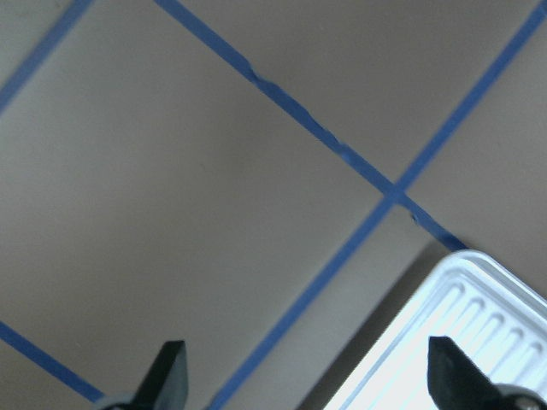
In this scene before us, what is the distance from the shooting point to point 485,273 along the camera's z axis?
0.279 metres

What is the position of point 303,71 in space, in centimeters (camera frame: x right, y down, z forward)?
(1.7, -8.8, 26.6)

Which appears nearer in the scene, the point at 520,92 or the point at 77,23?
the point at 77,23

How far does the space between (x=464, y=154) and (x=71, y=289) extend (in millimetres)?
287

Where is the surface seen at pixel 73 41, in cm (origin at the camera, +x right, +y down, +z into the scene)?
(-13.3, -10.4, 25.5)

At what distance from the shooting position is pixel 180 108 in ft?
0.862

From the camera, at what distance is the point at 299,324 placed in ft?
0.918

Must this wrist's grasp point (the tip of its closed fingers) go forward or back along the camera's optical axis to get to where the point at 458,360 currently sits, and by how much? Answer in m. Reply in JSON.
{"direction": "back", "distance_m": 0.034}

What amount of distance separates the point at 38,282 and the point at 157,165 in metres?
0.113

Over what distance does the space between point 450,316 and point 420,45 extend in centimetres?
19.2

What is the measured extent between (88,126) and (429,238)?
245 mm

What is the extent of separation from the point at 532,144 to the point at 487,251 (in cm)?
8.2

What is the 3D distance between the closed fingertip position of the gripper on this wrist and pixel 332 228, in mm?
127

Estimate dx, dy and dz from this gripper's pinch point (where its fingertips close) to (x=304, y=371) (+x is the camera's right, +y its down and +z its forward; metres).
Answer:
(0.008, 0.061, 0.123)

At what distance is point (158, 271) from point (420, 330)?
7.45 inches

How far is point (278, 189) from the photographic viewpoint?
0.272 metres

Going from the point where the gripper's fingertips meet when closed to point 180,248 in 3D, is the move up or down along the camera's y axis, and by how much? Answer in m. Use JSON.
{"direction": "up", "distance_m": 0.029}

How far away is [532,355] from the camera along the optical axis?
29.0cm

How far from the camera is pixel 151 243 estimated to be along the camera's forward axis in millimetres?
269

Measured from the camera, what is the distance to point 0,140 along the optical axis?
0.257m

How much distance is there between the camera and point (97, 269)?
26.8 cm

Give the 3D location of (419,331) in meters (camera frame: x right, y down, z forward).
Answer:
(0.101, 0.093, 0.283)

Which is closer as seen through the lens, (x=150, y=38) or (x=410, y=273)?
(x=150, y=38)

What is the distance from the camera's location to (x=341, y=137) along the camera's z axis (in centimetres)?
27.1
